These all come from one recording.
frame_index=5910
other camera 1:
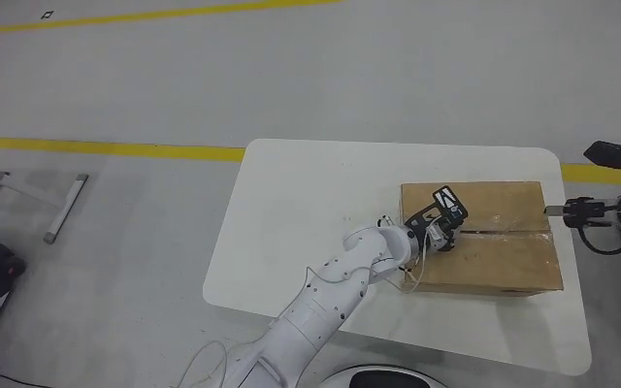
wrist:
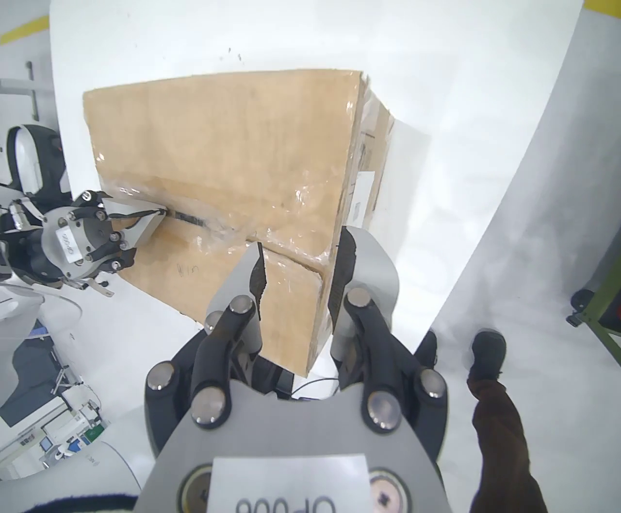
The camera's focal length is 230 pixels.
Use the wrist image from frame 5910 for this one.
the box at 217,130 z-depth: 0.173 meters
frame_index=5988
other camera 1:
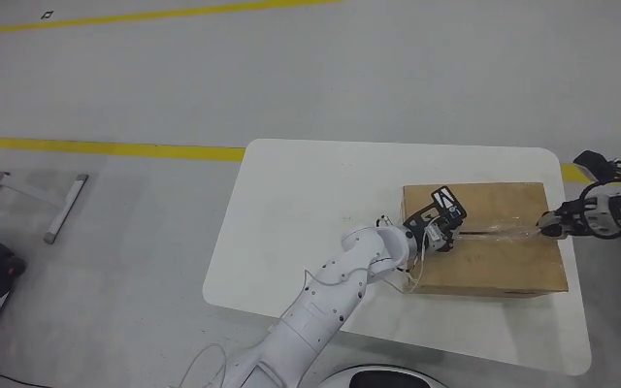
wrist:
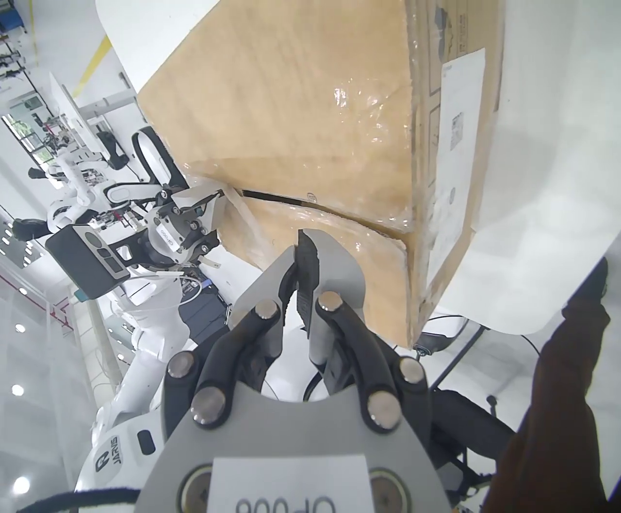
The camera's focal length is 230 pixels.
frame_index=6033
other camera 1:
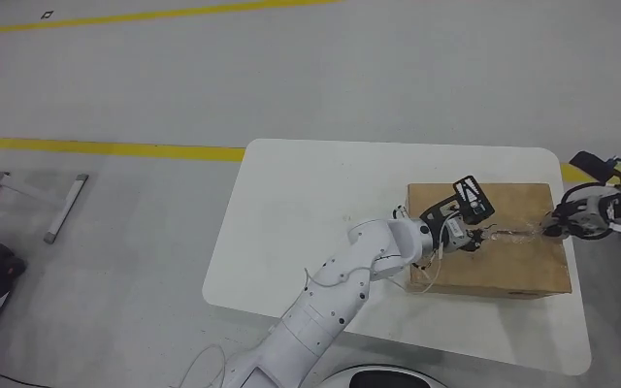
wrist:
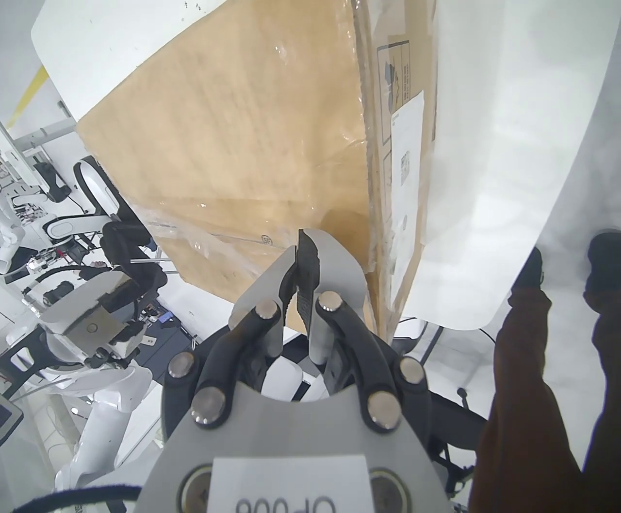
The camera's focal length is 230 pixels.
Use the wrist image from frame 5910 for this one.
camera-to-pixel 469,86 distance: 0.208 meters
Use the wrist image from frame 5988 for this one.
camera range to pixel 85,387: 4.109 meters
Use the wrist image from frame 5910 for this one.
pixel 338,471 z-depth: 0.046 meters
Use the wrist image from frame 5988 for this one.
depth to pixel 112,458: 0.373 meters
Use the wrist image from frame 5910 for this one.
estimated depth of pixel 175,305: 0.286 meters
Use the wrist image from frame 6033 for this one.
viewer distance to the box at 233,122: 0.116 meters
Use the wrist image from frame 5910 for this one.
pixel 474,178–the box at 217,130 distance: 0.252 meters
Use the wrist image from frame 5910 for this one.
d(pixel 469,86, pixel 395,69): 0.074 meters
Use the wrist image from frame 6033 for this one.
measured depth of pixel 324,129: 0.094 meters
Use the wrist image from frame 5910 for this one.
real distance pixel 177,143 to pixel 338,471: 0.232 meters
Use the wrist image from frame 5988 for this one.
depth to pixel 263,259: 0.291 meters
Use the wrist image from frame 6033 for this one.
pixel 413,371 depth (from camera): 0.068 meters
